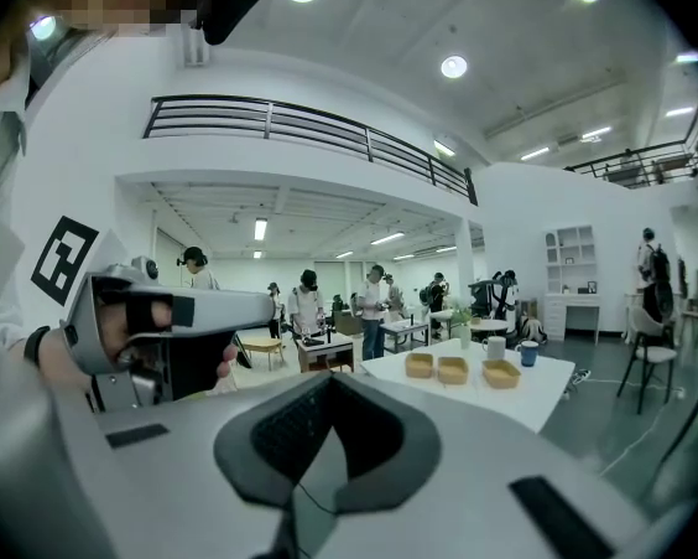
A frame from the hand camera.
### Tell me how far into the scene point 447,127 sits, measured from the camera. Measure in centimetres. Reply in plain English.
Measured from the camera, point 447,127 is 364.1 cm away.

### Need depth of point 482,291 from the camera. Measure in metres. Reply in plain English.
The camera sees point 482,291 at a depth of 2.720 m.

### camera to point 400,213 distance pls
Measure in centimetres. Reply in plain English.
From the viewpoint of this photo, point 400,213 is 374.6 cm away.

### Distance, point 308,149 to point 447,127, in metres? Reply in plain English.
The 3D distance between point 308,149 and point 447,127 comes to 4.114 m.

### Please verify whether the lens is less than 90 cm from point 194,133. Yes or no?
No

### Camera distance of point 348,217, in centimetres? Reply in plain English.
Relative to the camera, point 348,217 sits at a depth of 377.5 cm.

